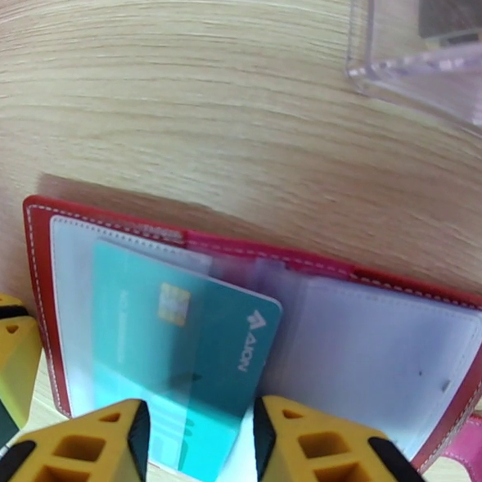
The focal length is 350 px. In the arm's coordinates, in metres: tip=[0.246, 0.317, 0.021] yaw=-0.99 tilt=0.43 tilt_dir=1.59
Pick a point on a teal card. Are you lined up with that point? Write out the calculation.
Teal card: at (186, 336)
Spot straight below the gripper: (210, 402)
Error right in the image: about -0.007 m
Error up in the image: about 0.022 m
Image right, in the arm's axes = (cos(yaw), sin(yaw)) = (cos(-0.99), sin(-0.99)) = (0.549, -0.836)
Image up, in the arm's axes = (-sin(yaw), cos(yaw)) = (0.836, 0.549)
Move = error right * image right + error up * image up = -0.007 * (0.549, -0.836) + 0.022 * (0.836, 0.549) = (0.015, 0.018) m
Goal = tip + move = (0.246, 0.317) + (0.015, 0.018) = (0.261, 0.335) m
Distance to move = sqrt(0.015^2 + 0.018^2) = 0.023 m
Lined up (within 0.02 m)? 0.023 >= 0.02, so no
